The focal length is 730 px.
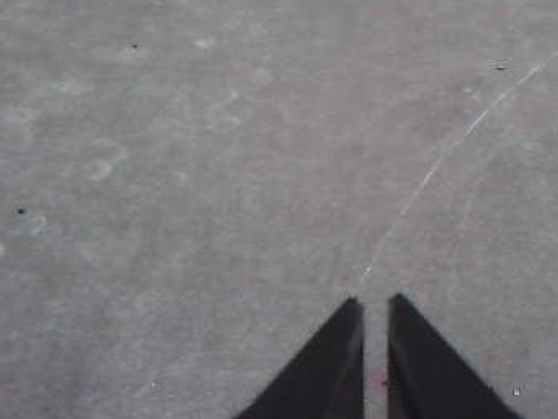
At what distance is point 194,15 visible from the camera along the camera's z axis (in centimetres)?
49.3

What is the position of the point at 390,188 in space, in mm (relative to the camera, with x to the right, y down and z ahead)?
(54, -10, 350)

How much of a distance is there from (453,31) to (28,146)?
29.1 cm

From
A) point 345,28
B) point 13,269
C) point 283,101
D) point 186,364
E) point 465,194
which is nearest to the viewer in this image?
point 186,364

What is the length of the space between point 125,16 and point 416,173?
0.773 feet

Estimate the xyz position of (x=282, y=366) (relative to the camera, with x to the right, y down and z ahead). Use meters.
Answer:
(0.002, 0.055, 0.266)

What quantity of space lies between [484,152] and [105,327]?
8.24 inches

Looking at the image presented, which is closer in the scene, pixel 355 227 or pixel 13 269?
pixel 13 269

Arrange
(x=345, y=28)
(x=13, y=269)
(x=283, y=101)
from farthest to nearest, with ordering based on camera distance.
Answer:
(x=345, y=28) > (x=283, y=101) > (x=13, y=269)

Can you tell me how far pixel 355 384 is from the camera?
0.345 ft

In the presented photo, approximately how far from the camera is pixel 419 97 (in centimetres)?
42.0

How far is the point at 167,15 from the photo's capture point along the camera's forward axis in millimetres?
490

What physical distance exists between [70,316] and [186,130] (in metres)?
0.13

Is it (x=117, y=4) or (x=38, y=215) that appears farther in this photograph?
(x=117, y=4)

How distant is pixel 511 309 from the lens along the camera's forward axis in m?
0.29

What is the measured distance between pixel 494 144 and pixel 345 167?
0.286ft

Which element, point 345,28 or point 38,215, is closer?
point 38,215

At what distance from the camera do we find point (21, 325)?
27.9 centimetres

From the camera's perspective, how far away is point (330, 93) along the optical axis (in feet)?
1.38

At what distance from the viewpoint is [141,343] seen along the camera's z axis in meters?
0.27

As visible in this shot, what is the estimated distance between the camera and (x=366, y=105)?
1.345 ft

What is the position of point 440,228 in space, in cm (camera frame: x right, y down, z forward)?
(7.3, 0.9, 32.8)
